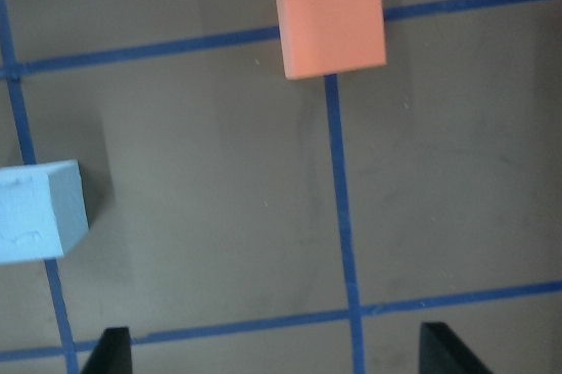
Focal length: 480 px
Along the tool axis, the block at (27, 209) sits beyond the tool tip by 7.3 inches.
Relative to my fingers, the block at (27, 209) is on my left.
